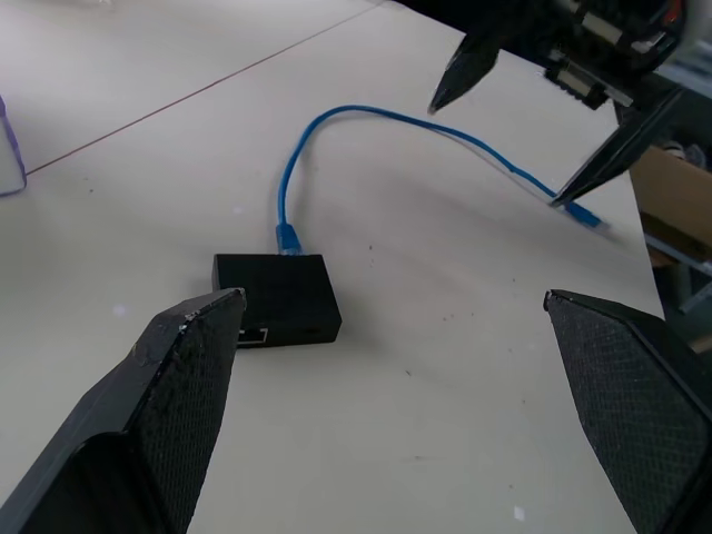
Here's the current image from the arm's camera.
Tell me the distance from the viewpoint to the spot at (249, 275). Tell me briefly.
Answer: Roughly 20.5 centimeters from the viewpoint.
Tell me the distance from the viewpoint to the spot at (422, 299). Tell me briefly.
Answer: Roughly 25.1 centimeters from the viewpoint.
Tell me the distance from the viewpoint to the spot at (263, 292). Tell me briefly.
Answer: Roughly 20.1 centimeters from the viewpoint.
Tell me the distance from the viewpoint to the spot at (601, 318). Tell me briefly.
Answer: Roughly 8.1 centimeters from the viewpoint.
